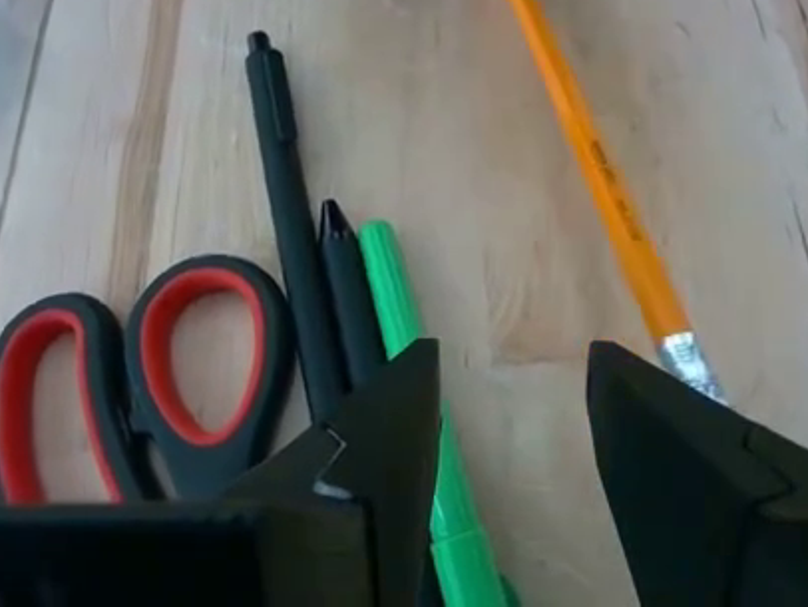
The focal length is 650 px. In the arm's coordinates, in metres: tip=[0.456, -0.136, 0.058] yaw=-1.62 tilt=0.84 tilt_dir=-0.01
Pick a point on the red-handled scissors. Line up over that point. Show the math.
Red-handled scissors: pixel (138, 414)
Going straight down, the gripper lands at: (508, 424)
Error right in the image ≈ -0.085 m
Error up in the image ≈ 0.002 m
Image right, in the arm's axes = (cos(yaw), sin(yaw)) = (cos(-1.62), sin(-1.62)) = (-0.049, -0.999)
Image up, in the arm's axes = (-sin(yaw), cos(yaw)) = (0.999, -0.049)
Move = error right · image right + error up · image up = -0.085 · (-0.049, -0.999) + 0.002 · (0.999, -0.049) = (0.006, 0.085) m
Target = tip + move = (0.456, -0.136) + (0.006, 0.085) = (0.462, -0.051) m
Length of the move = √(0.006² + 0.085²) = 0.085 m
Lined up before moving (within 0.02 m)? 0.085 ≥ 0.02, so no
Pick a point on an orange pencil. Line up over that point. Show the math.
Orange pencil: pixel (663, 315)
Going straight down, the gripper lands at: (508, 424)
Error right in the image ≈ 0.038 m
Error up in the image ≈ 0.025 m
Image right, in the arm's axes = (cos(yaw), sin(yaw)) = (cos(-1.62), sin(-1.62)) = (-0.049, -0.999)
Image up, in the arm's axes = (-sin(yaw), cos(yaw)) = (0.999, -0.049)
Move = error right · image right + error up · image up = 0.038 · (-0.049, -0.999) + 0.025 · (0.999, -0.049) = (0.023, -0.039) m
Target = tip + move = (0.456, -0.136) + (0.023, -0.039) = (0.479, -0.175) m
Length of the move = √(0.023² + (-0.039)²) = 0.045 m
Lined up before moving (within 0.02 m)? 0.045 ≥ 0.02, so no
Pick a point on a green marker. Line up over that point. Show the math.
Green marker: pixel (460, 544)
Going straight down, the gripper lands at: (508, 424)
Error right in the image ≈ -0.011 m
Error up in the image ≈ -0.026 m
Image right, in the arm's axes = (cos(yaw), sin(yaw)) = (cos(-1.62), sin(-1.62)) = (-0.049, -0.999)
Image up, in the arm's axes = (-sin(yaw), cos(yaw)) = (0.999, -0.049)
Move = error right · image right + error up · image up = -0.011 · (-0.049, -0.999) + (-0.026) · (0.999, -0.049) = (-0.025, 0.012) m
Target = tip + move = (0.456, -0.136) + (-0.025, 0.012) = (0.431, -0.124) m
Length of the move = √((-0.025)² + 0.012²) = 0.028 m
Lined up before moving (within 0.02 m)? 0.028 ≥ 0.02, so no
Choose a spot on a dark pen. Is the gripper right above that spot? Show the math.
Dark pen: pixel (265, 62)
Going straight down, the gripper lands at: (508, 424)
Error right in the image ≈ -0.064 m
Error up in the image ≈ 0.097 m
Image right, in the arm's axes = (cos(yaw), sin(yaw)) = (cos(-1.62), sin(-1.62)) = (-0.049, -0.999)
Image up, in the arm's axes = (-sin(yaw), cos(yaw)) = (0.999, -0.049)
Move = error right · image right + error up · image up = -0.064 · (-0.049, -0.999) + 0.097 · (0.999, -0.049) = (0.100, 0.059) m
Target = tip + move = (0.456, -0.136) + (0.100, 0.059) = (0.556, -0.077) m
Length of the move = √(0.100² + 0.059²) = 0.116 m
Lined up (within 0.02 m)? 0.116 ≥ 0.02, so no
